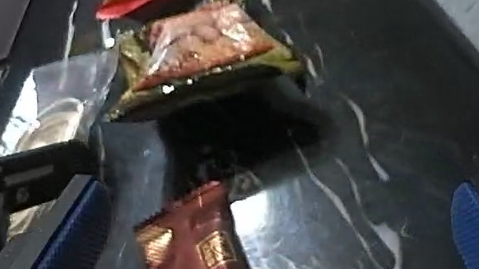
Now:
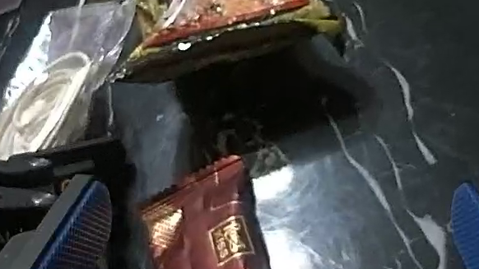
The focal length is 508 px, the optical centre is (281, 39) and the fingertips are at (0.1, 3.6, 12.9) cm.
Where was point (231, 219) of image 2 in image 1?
[215, 234]
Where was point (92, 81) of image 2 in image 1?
[85, 122]
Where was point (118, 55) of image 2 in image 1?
[107, 98]
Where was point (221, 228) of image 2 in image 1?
[207, 241]
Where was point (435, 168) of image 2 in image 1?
[390, 183]
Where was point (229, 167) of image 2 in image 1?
[210, 191]
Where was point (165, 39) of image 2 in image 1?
[151, 84]
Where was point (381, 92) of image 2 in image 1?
[339, 122]
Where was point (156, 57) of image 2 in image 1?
[144, 99]
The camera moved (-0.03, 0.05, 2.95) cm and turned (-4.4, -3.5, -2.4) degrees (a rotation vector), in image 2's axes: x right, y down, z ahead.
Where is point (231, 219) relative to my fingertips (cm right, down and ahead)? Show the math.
In image 1: (215, 234)
Lens distortion: too large to triangulate
Estimated depth ≈ 15.1 cm
Right of the camera ≈ -1.5 cm
Down from the camera ≈ 5.6 cm
From the fingertips = (right, down, depth) - fingertips = (-1.5, 5.6, 15.1) - (0.1, 3.6, 12.9) = (-1.6, 2.0, 2.2) cm
Would closing now pinch that exact spot? no
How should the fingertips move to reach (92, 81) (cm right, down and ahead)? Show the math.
In image 1: (85, 122)
Lens distortion: too large to triangulate
Estimated depth ≈ 18.9 cm
Right of the camera ≈ -7.4 cm
Down from the camera ≈ 1.7 cm
From the fingertips = (right, down, depth) - fingertips = (-7.4, 1.7, 18.9) - (0.1, 3.6, 12.9) = (-7.5, -1.9, 6.0) cm
Would closing now pinch that exact spot? no
